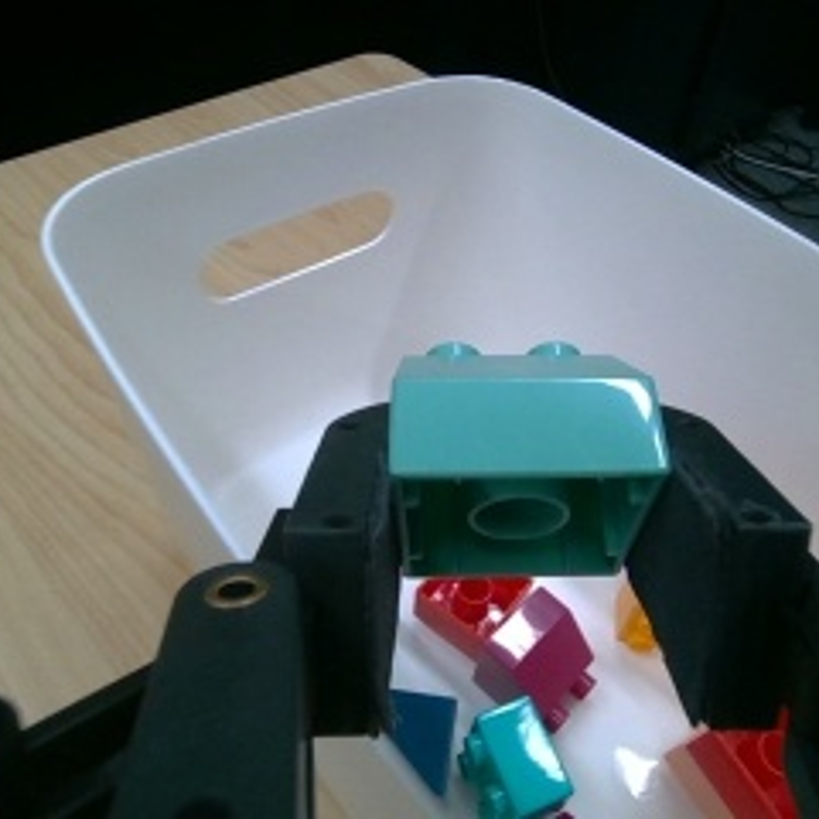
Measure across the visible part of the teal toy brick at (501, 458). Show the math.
True size ≈ 3.2 cm
Endpoints: (390, 458), (667, 458)
Size in the image = 667 - 390 = 277 px
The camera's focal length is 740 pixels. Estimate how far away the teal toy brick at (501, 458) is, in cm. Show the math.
Depth = focal length * true size / size in the image = 740 * 3.2 / 277 = 8.5 cm
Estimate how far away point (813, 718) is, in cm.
6.9
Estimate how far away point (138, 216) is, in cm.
22.7
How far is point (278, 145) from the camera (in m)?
0.247
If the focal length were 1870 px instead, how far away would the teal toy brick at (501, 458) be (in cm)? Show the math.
Depth = focal length * true size / size in the image = 1870 * 3.2 / 277 = 21.6 cm
